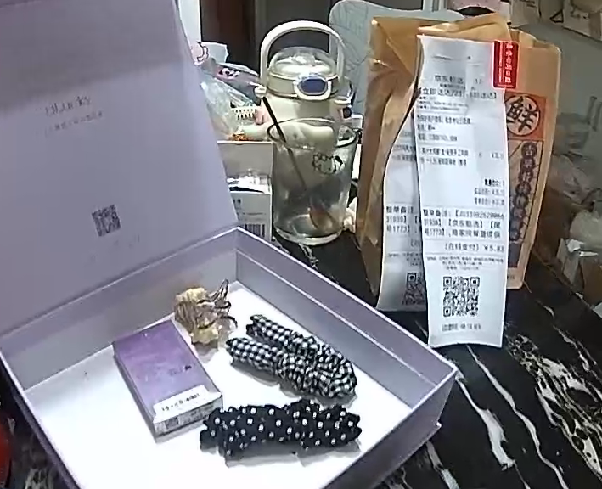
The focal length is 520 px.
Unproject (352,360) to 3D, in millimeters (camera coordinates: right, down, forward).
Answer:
(40, 86, 384)

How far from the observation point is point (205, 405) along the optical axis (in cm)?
32.4

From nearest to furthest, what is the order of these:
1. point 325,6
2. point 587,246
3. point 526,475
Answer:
point 526,475 → point 587,246 → point 325,6

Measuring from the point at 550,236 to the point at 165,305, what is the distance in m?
1.714

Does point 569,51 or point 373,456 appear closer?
point 373,456

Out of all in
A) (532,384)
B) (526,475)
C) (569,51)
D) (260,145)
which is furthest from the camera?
(569,51)

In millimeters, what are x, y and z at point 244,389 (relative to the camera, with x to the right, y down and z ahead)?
(-39, 102, 356)

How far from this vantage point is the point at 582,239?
159.8cm

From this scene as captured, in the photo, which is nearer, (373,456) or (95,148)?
(373,456)

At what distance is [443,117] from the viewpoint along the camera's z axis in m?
0.398

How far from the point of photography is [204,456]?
30.6 cm

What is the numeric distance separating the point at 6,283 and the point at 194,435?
0.541 ft

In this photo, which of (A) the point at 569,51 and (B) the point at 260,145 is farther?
(A) the point at 569,51

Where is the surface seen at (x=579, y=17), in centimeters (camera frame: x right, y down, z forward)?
(134.1, -112.7, 206.9)

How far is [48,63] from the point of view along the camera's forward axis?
32.1 centimetres

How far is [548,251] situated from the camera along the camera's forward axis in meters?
1.769

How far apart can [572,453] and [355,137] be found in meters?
0.377

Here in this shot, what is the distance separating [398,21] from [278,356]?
0.293m

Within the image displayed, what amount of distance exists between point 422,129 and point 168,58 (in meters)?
0.203

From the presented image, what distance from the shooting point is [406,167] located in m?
0.401

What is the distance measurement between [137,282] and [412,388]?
216mm

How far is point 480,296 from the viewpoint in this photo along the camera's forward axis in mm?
408

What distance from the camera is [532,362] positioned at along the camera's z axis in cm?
40.6
